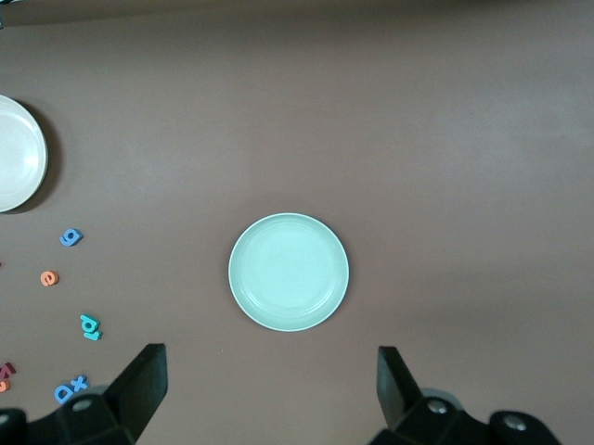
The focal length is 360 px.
Along the gripper's pointing direction, would the mint-green plate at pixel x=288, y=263 lie beyond a 0.3 metres advance? Answer: Yes.
